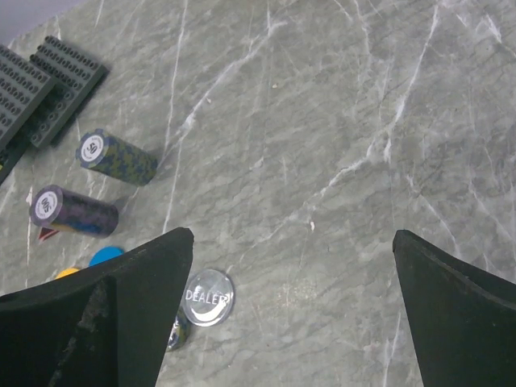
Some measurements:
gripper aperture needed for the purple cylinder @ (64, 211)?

about 0.036 m

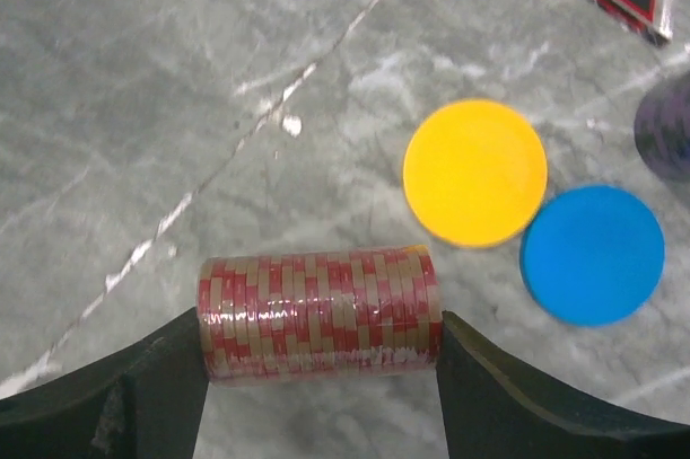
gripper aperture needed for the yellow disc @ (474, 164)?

about 0.049 m

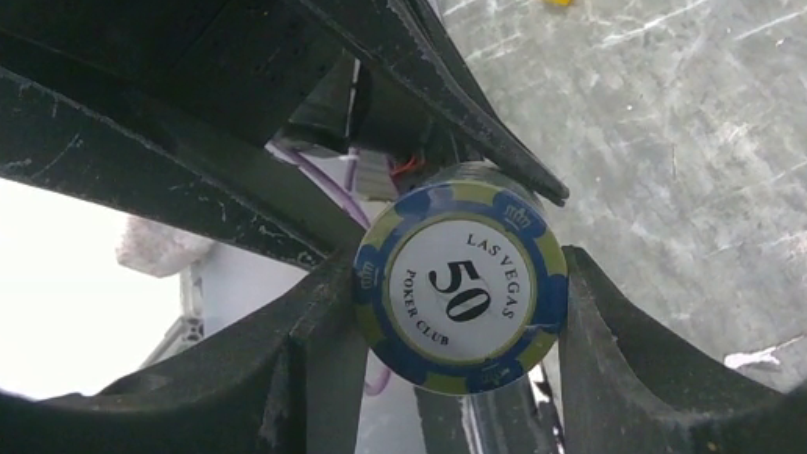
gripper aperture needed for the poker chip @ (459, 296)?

about 0.039 m

